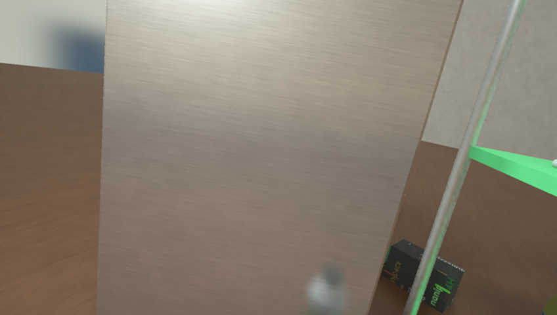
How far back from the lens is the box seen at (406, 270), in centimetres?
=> 62.4
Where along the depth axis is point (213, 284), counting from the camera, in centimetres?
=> 39.5
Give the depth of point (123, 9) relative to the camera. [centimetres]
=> 32.3
